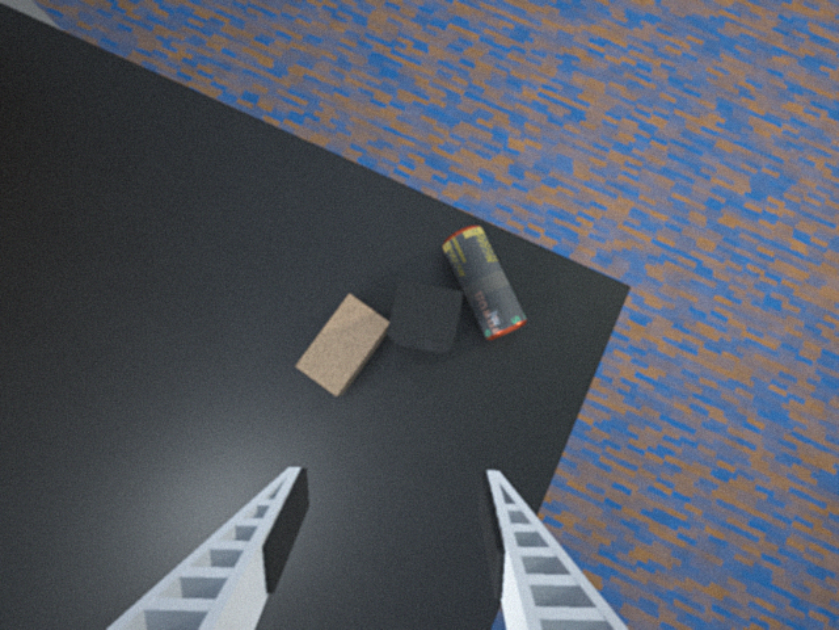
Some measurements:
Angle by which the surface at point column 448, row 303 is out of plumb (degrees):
90 deg
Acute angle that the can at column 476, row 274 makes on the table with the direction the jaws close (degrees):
65 deg
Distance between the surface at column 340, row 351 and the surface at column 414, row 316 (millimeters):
148 mm
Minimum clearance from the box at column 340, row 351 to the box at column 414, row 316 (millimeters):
9 mm
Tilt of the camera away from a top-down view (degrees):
8 deg
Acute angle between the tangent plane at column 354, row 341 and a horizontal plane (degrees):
0 deg
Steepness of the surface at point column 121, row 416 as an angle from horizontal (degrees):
0 deg
